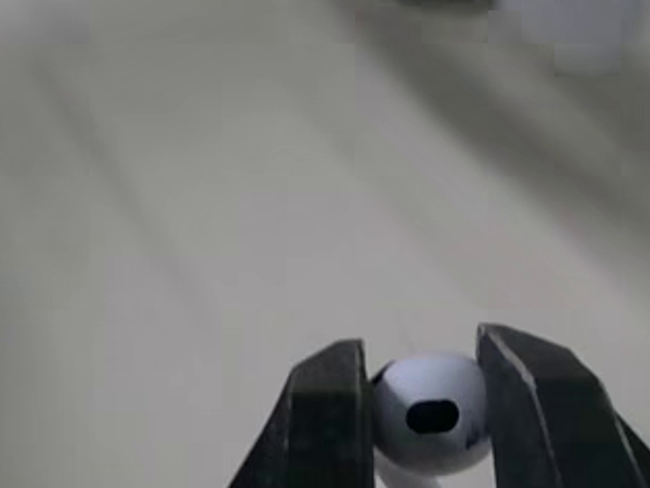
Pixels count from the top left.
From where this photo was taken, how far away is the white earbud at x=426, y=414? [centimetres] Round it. Around 9 centimetres.
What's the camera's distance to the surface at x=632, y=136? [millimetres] 225 millimetres.
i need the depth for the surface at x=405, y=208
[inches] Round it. Its depth is about 9 inches.
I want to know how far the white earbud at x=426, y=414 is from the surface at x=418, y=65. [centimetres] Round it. Around 18 centimetres.
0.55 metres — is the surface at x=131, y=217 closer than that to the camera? yes
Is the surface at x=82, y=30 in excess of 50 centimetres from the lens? no
